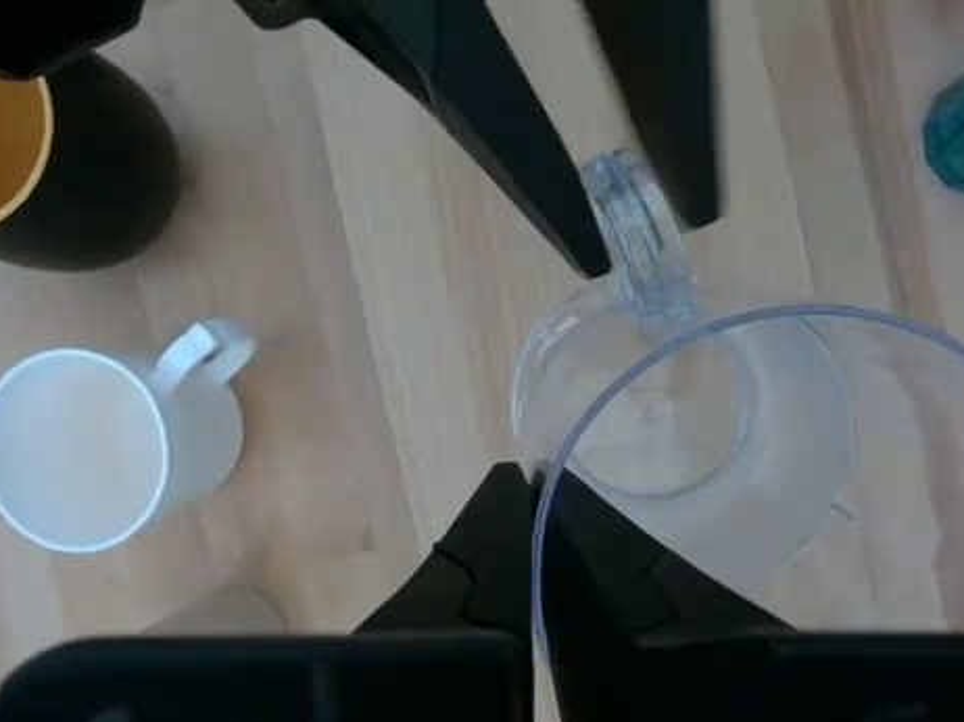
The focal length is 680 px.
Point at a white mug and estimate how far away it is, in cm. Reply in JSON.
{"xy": [90, 441], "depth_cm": 28.7}
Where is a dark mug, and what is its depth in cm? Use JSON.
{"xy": [7, 147], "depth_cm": 29.3}
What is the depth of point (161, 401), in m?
0.28
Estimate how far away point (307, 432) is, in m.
0.37
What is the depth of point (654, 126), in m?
0.11
